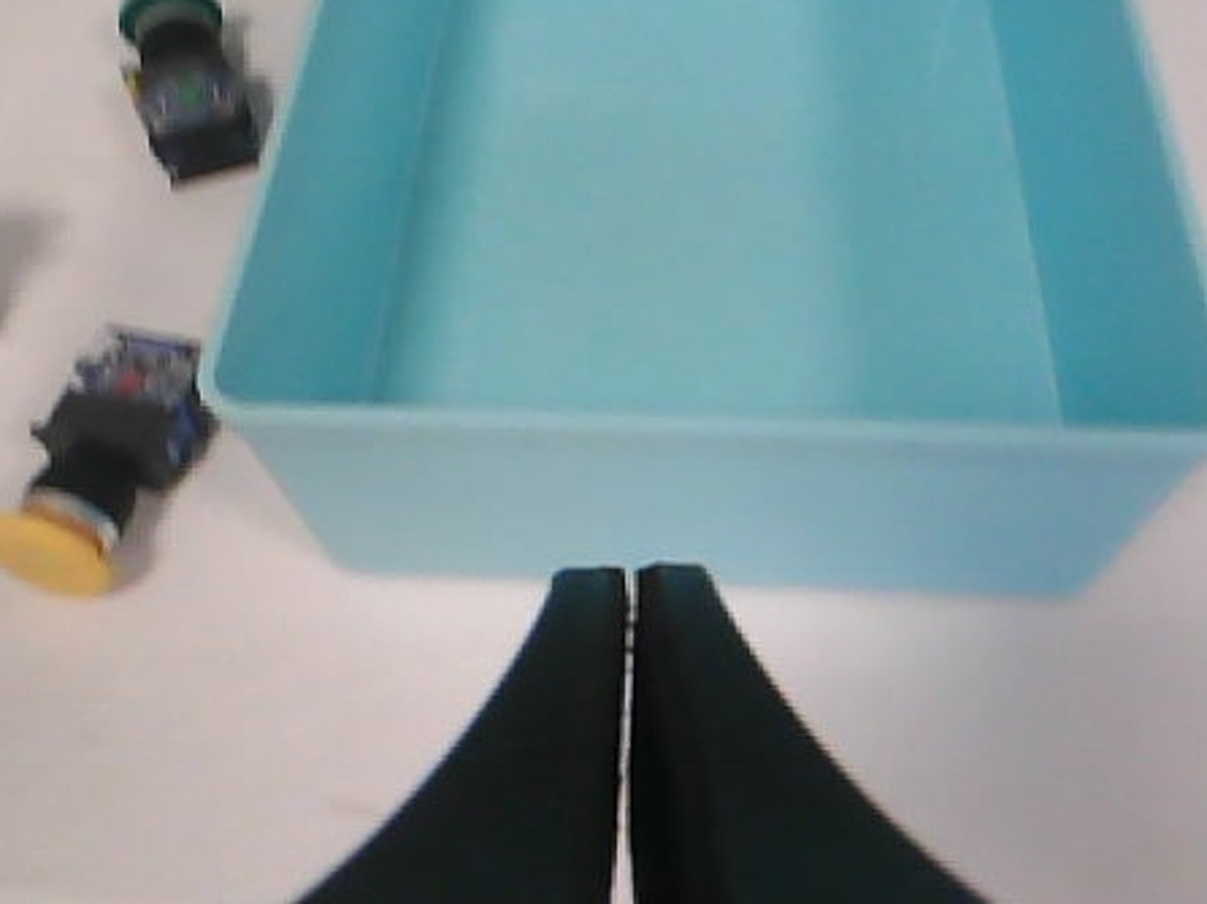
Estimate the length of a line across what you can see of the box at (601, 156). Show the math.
Actual size ≈ 23.3 cm
Endpoints: (271, 156), (1175, 156)
Size in the image = 1175 − 271 = 904 px
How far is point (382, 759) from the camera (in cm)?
36.1
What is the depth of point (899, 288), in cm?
44.2
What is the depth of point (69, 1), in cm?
54.5
